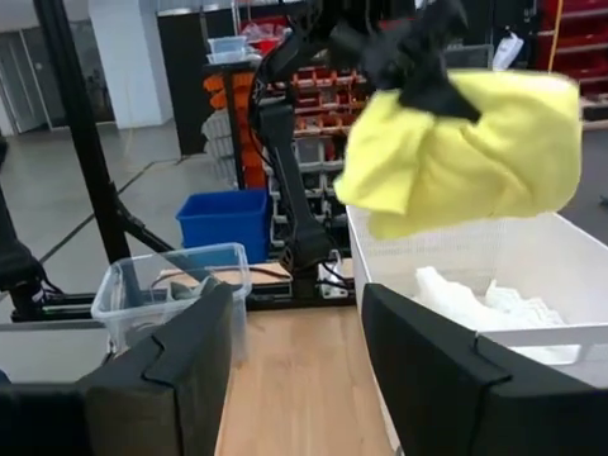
L/R offset to the white bin at (559, 342) from the tips, in metres?
Right: 0.285 meters
would 0.43 meters of forward travel leave the gripper short of the white bin at (559, 342)
True or false?
False
by how far is the white bin at (559, 342) above or below the gripper axis in the wrist cam image
Use metres.
Down: 0.187 meters
